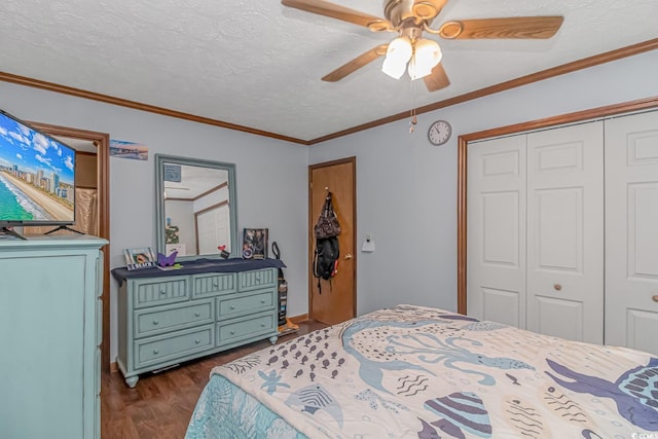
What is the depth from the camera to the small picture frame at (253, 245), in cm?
366.0
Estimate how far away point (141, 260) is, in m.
2.850
